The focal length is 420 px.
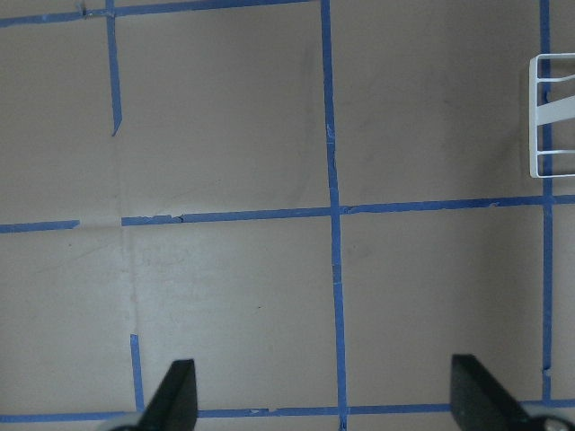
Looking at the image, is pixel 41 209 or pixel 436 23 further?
pixel 41 209

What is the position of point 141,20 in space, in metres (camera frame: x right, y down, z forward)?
(-0.165, -0.221, 0.466)

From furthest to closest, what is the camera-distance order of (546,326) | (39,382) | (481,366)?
(39,382), (546,326), (481,366)

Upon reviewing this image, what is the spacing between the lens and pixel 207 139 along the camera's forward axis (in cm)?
47.7

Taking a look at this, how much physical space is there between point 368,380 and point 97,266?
0.352 metres

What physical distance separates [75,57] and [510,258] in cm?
54.8

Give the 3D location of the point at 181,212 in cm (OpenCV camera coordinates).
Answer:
(-12.5, -0.6, 48.8)

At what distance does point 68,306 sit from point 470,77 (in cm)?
53.7

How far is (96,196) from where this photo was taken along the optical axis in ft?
1.605

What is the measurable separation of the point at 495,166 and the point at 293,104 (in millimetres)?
237

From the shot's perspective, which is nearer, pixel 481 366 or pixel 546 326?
pixel 481 366

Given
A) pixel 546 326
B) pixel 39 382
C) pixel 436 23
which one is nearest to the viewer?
pixel 436 23

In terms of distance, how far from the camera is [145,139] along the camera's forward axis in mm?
480

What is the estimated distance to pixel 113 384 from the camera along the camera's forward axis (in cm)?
51.1

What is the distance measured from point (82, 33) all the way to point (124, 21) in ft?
0.167

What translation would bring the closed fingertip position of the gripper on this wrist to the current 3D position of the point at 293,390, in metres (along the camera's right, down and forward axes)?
(-0.007, 0.151, 0.343)

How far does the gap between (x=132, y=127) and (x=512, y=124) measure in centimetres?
42.8

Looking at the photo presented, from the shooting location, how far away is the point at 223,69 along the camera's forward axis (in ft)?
1.536

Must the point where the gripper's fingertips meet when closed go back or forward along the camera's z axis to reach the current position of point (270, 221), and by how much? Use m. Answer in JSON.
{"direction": "forward", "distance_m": 0.324}

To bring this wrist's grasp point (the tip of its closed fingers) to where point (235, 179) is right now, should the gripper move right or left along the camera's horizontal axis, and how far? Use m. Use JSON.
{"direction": "left", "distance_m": 0.073}

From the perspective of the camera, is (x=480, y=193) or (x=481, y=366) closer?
(x=481, y=366)

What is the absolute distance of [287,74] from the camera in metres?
0.466

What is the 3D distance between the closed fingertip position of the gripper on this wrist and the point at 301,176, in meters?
0.334

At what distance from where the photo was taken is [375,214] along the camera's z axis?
1.570ft

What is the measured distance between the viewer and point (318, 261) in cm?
48.7

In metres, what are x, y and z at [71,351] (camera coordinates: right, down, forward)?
(-0.266, 0.165, 0.510)

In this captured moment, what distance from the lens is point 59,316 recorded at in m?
0.506
